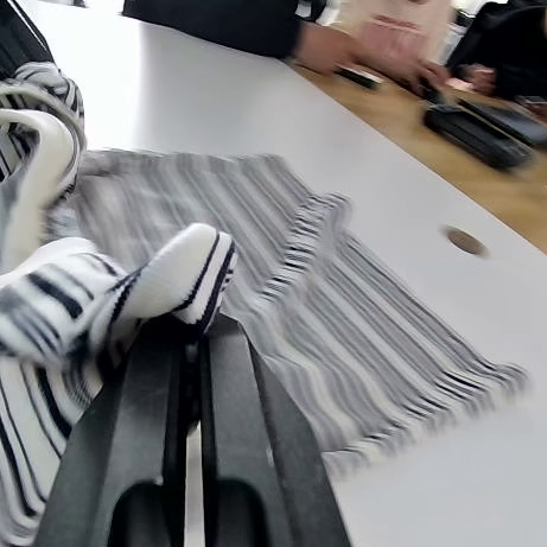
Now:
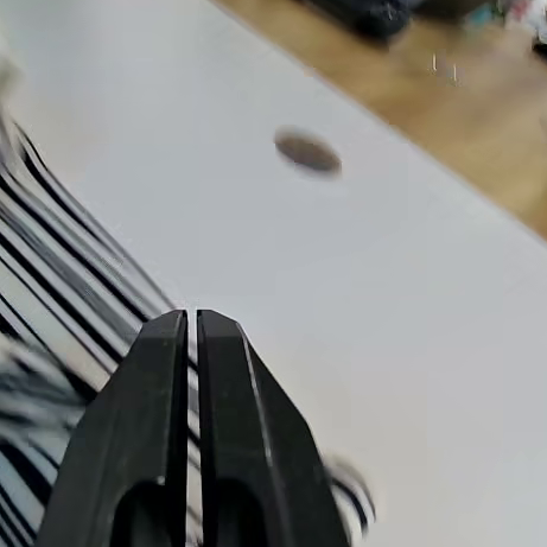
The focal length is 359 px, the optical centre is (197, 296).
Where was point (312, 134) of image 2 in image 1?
[463, 230]
